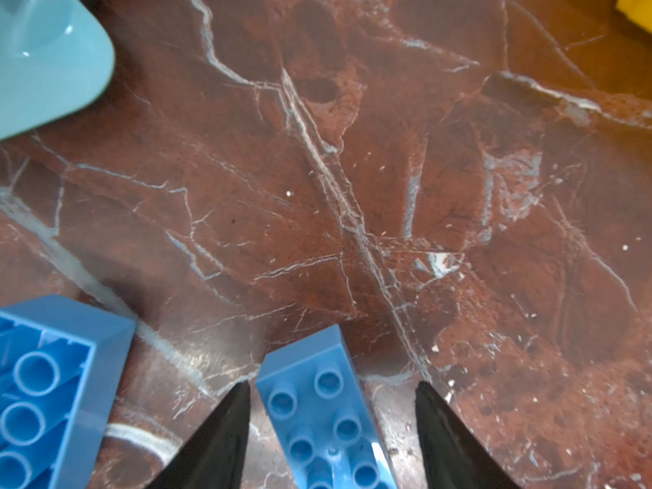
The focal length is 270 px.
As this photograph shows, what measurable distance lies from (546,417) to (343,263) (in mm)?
107

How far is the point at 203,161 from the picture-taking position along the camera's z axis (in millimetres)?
104

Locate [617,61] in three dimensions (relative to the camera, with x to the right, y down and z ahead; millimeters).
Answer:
(114, -67, 104)

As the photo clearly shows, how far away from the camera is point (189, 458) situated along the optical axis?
6.4 cm

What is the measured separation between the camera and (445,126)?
10.5 centimetres

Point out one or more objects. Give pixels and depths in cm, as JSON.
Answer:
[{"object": "red-brown marble tabletop", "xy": [407, 170], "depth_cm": 10.6}, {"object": "small blue studded plastic brick", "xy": [323, 422], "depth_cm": 9.2}]

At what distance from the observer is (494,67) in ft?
0.340

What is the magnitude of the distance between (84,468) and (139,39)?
147mm

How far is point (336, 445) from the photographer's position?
93 mm

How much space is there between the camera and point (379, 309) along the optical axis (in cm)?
11.0

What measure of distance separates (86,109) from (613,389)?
23.6 centimetres

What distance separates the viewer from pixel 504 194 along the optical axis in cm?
10.7

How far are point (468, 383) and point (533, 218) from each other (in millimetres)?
68

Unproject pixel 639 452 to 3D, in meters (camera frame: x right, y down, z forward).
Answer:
(0.137, 0.085, 0.117)

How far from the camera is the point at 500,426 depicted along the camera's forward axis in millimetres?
115
